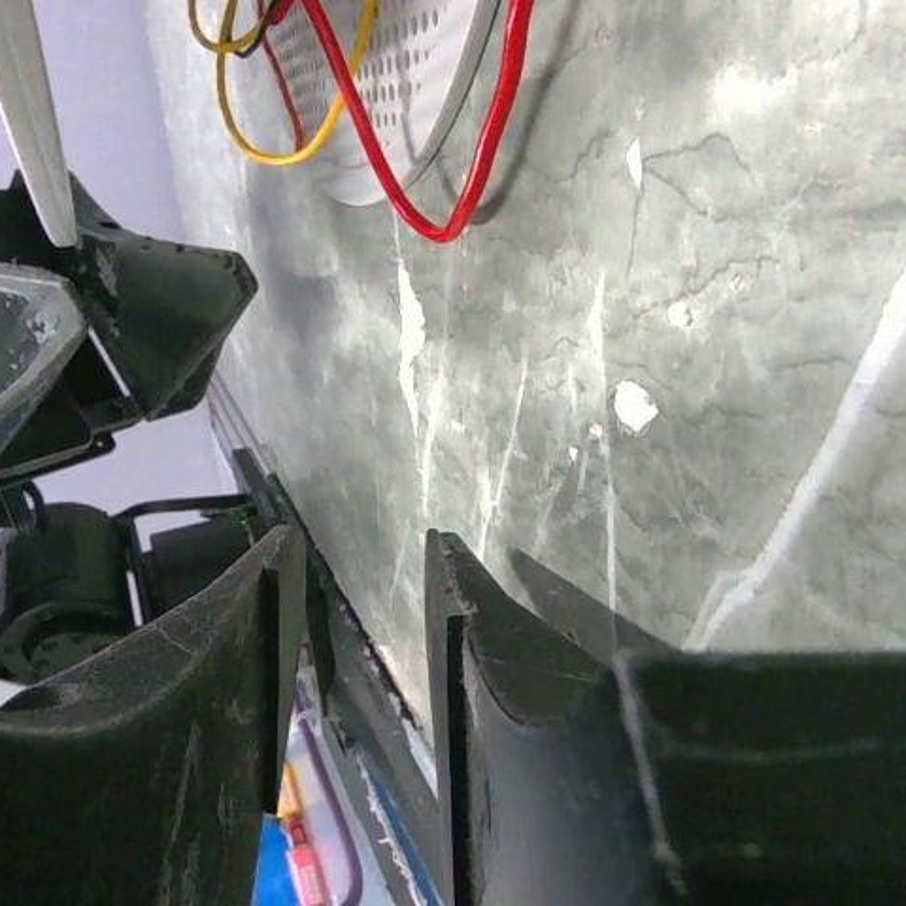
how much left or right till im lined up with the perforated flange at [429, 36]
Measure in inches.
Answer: 0.4 in right.
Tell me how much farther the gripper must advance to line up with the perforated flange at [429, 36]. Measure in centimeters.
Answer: 5.7 cm.
